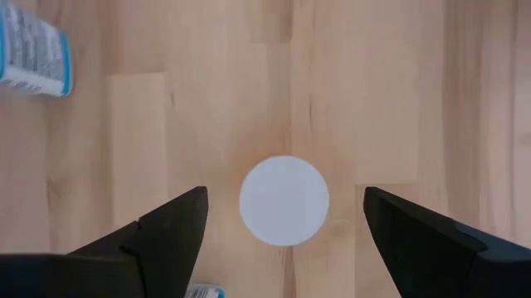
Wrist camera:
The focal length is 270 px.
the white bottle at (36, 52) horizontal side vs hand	left
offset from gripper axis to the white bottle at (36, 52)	left: 15.2 cm, then up: 5.4 cm
